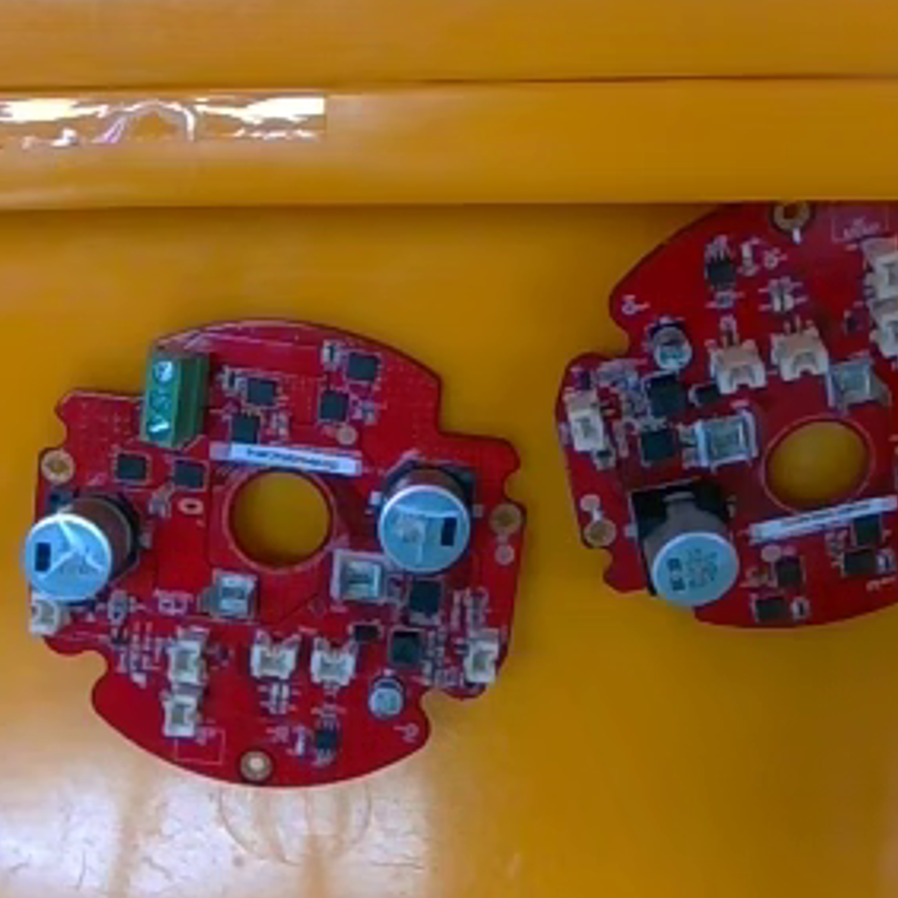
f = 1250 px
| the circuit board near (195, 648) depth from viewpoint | 0.235 metres. |
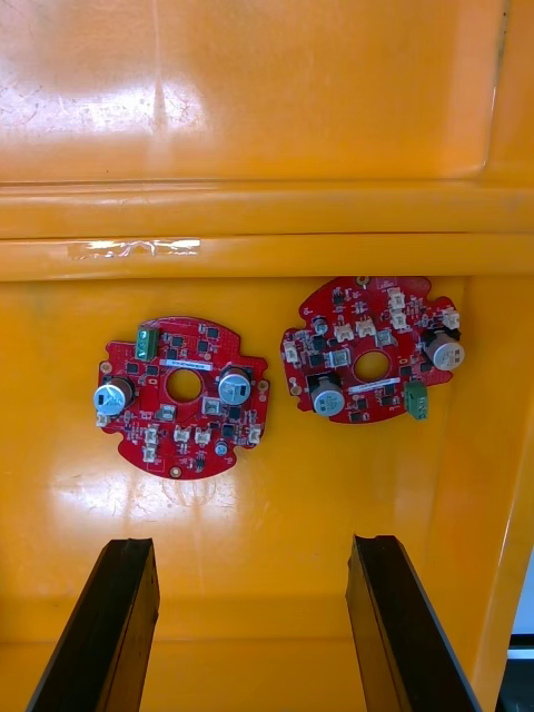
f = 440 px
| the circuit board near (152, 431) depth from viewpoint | 0.236 metres. |
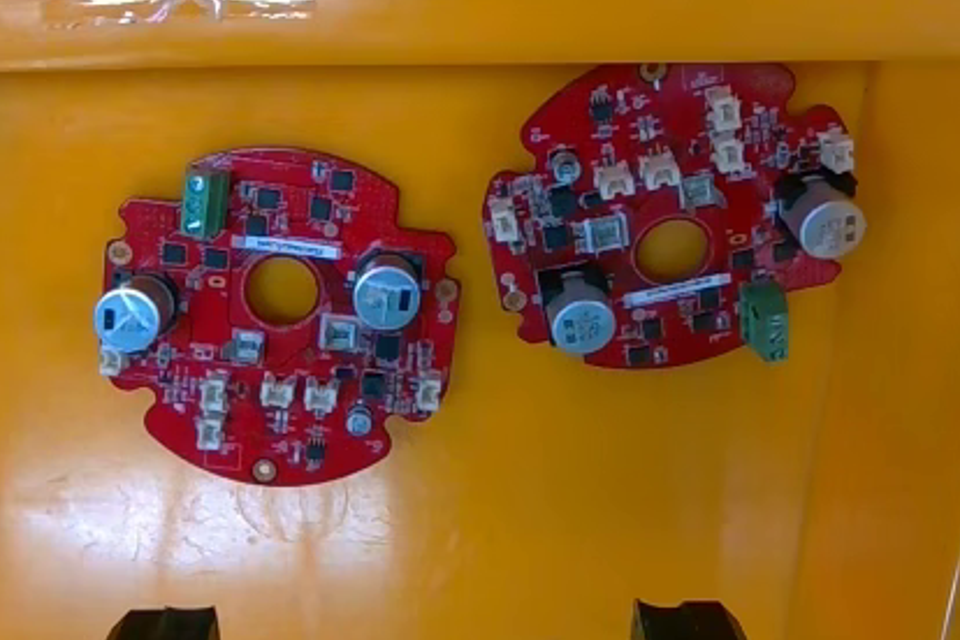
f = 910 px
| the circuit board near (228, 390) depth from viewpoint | 0.237 metres. |
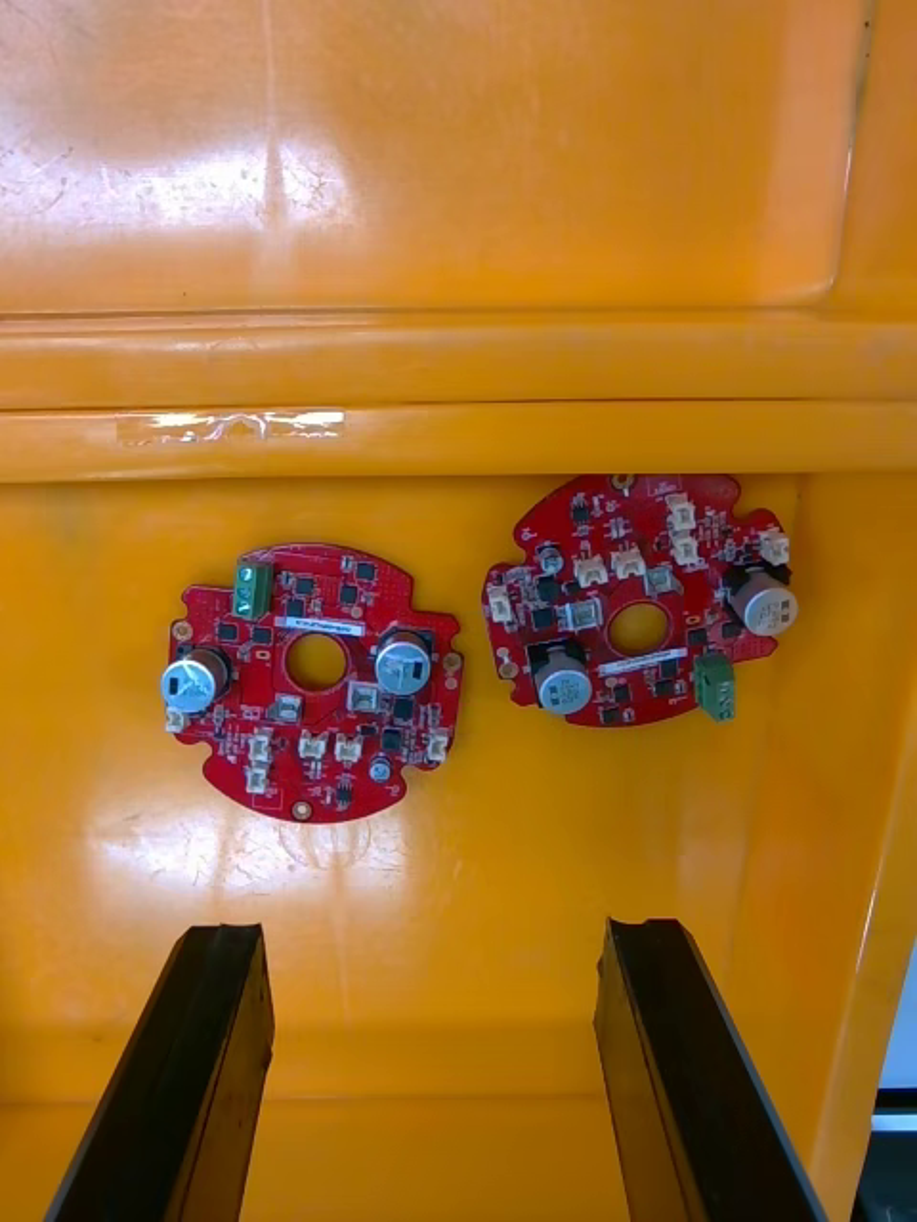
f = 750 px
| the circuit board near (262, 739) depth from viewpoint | 0.236 metres. |
